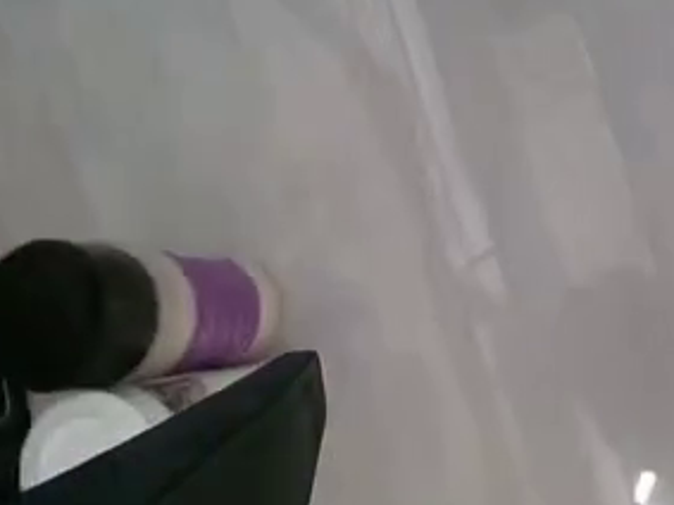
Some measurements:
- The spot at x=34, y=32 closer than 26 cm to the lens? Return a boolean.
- false
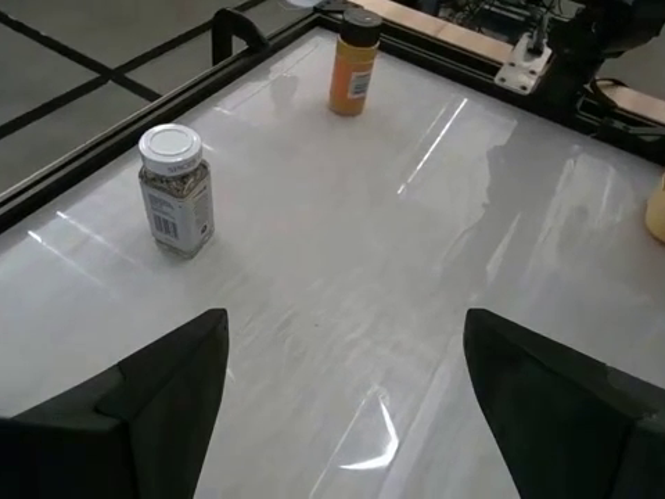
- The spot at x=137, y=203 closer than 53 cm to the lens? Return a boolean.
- true
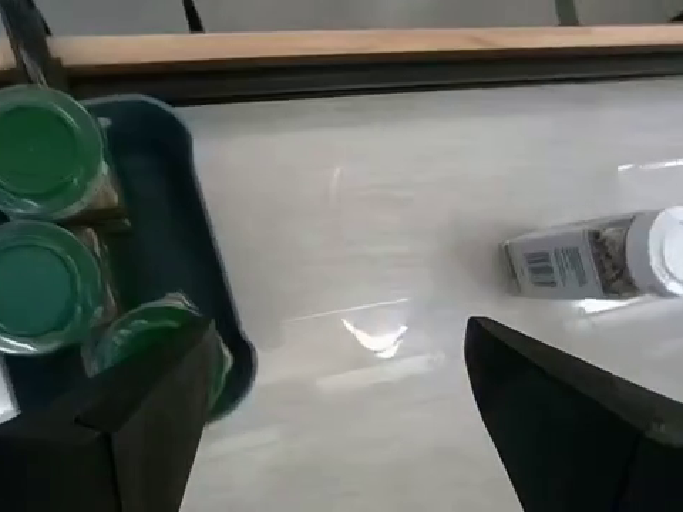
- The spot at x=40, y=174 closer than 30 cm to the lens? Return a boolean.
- true
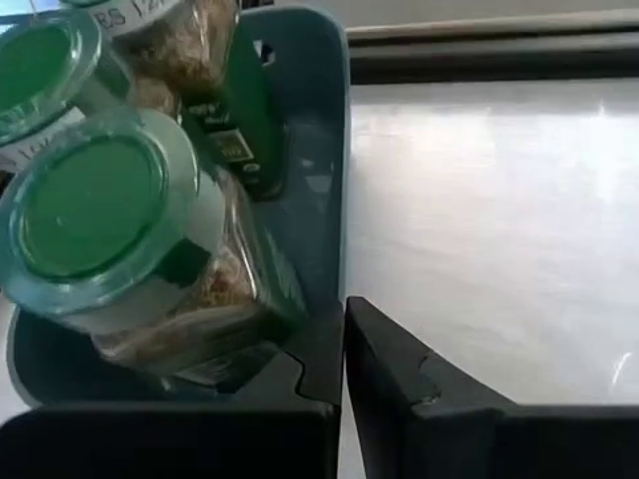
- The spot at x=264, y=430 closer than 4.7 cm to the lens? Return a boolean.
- true
